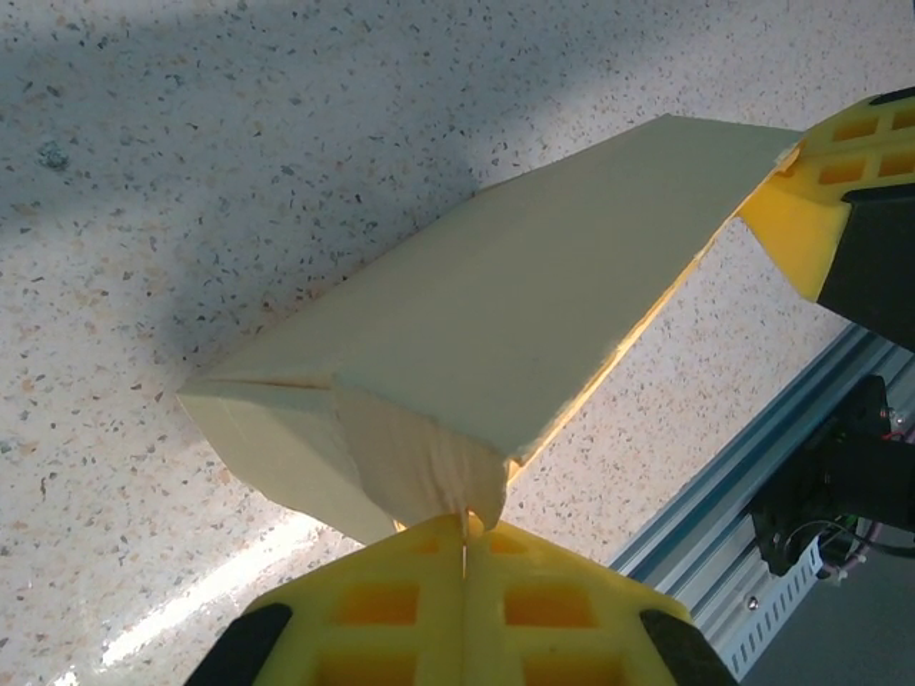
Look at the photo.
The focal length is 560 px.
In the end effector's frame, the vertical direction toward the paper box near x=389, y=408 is up.
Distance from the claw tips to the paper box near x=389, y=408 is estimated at 3 cm.
